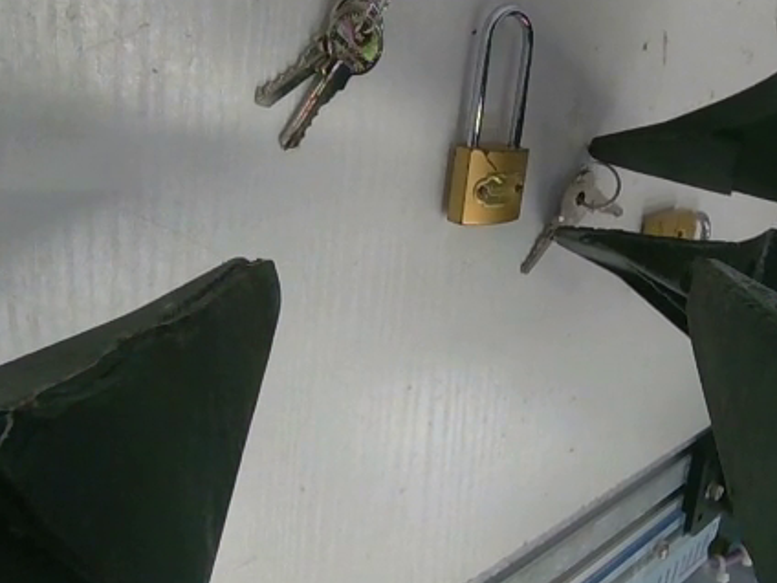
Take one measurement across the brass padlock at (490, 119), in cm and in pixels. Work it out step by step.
Real size ≈ 7.1 cm
Edge pixels: (485, 224), (497, 9)
Size in the image = √((497 - 485)² + (224 - 9)²) = 215 px
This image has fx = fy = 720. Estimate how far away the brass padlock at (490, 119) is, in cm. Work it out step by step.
Depth = focal length · real size / size in the image = 720 · 7.1 / 215 = 23.8 cm
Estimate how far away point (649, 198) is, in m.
0.340
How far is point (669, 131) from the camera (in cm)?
25.3
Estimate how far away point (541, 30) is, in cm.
25.8
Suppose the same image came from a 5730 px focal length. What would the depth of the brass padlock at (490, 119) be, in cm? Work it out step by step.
Depth = focal length · real size / size in the image = 5730 · 7.1 / 215 = 189.2 cm
